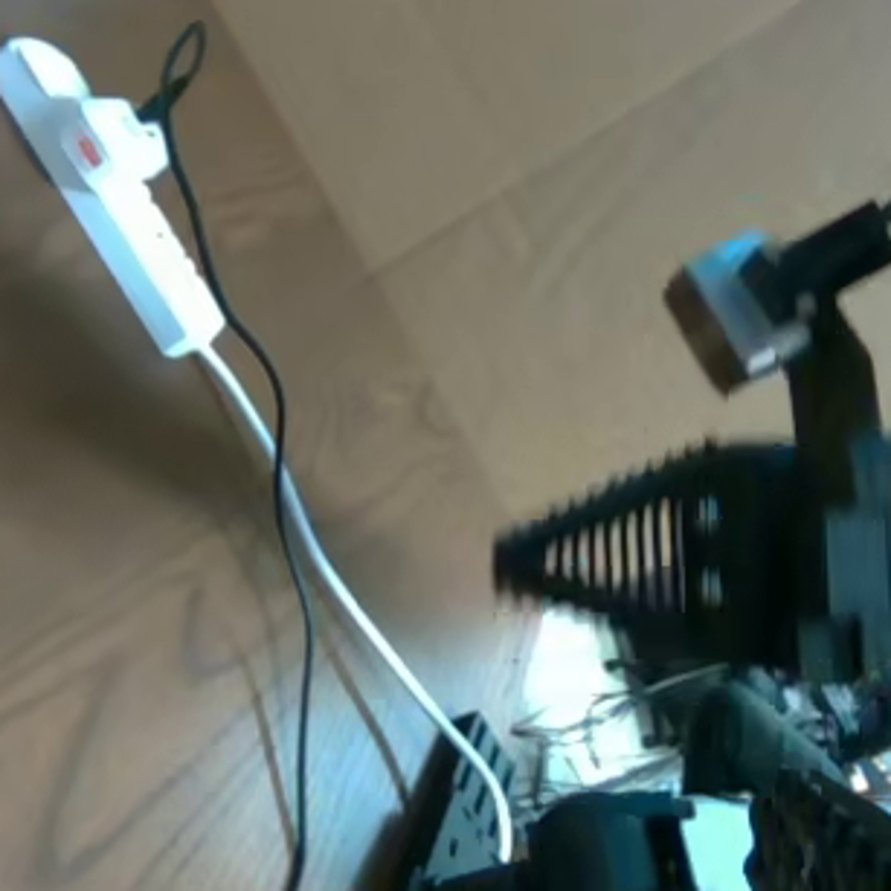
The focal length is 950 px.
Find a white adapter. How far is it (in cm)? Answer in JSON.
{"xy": [97, 146], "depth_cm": 53.5}
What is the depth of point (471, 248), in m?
0.96
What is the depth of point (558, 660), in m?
0.95
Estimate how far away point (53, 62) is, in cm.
57.1
